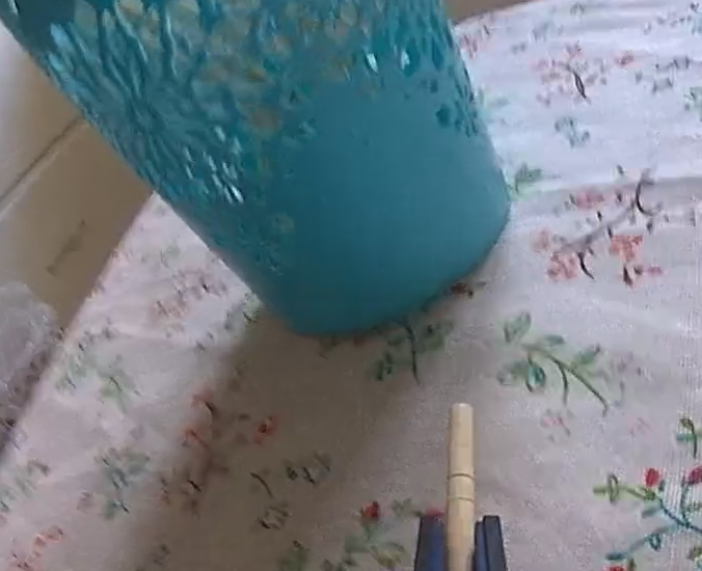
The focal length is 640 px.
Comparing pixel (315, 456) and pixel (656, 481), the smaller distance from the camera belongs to pixel (656, 481).
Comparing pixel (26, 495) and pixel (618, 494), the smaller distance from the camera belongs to pixel (618, 494).
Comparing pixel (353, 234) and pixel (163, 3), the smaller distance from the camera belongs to pixel (163, 3).
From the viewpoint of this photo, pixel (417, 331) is 19.8 centimetres away.
